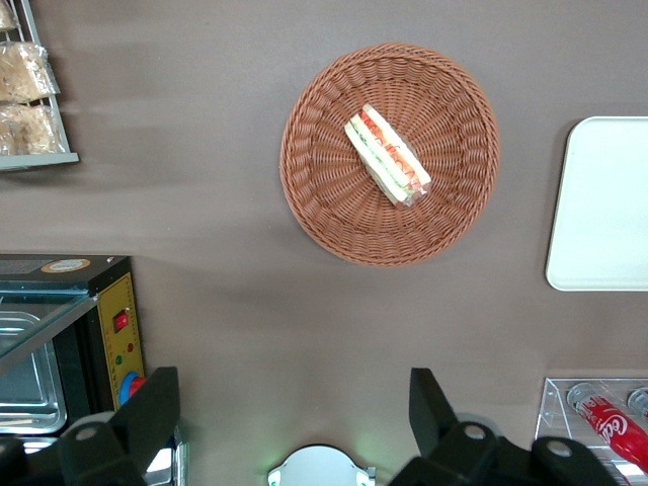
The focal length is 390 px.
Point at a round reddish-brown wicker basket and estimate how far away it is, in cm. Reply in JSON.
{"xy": [325, 203], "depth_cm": 58.4}
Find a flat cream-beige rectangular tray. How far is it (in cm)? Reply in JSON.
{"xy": [604, 209], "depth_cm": 59.5}
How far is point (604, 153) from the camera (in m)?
0.572
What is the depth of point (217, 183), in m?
0.588
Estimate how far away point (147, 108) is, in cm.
55.8
